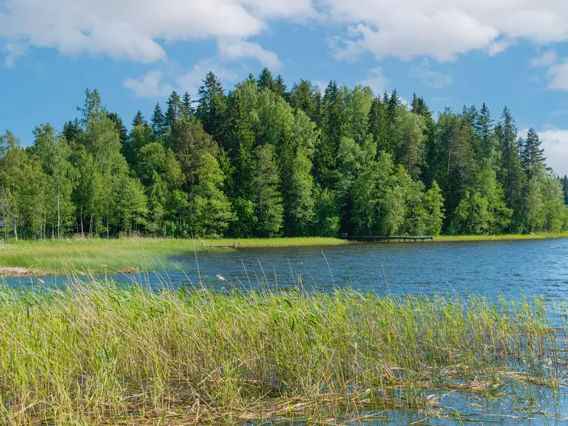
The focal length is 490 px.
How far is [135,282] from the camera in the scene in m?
9.90

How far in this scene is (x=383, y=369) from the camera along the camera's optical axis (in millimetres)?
7432

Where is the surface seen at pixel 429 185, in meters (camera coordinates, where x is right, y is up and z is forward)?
(23.32, 4.41, 78.66)

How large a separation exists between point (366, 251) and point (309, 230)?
20.7 metres

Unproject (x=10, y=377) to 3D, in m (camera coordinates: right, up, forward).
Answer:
(-3.56, -2.14, 6.45)

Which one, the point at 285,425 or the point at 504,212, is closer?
the point at 285,425

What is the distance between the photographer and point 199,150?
67.6 m

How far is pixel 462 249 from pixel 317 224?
2182 cm

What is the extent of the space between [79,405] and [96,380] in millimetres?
592

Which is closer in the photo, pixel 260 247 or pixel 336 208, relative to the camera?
pixel 260 247

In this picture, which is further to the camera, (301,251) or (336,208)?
(336,208)

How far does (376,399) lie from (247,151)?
209ft

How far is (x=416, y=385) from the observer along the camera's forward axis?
712 cm

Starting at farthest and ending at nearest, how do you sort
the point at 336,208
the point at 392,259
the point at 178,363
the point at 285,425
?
the point at 336,208
the point at 392,259
the point at 178,363
the point at 285,425

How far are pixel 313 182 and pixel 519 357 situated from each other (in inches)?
2478

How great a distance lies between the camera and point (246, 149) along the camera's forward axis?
69.3 metres

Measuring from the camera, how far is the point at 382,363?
24.7ft

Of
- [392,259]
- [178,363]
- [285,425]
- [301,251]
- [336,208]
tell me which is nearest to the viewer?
[285,425]

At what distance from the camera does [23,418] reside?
19.2ft

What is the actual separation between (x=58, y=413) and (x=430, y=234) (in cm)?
6954

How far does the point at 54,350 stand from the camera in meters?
7.12

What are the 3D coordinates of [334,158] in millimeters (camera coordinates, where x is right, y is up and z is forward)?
(7431, 8069, 72227)

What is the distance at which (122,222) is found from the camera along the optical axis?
200 ft
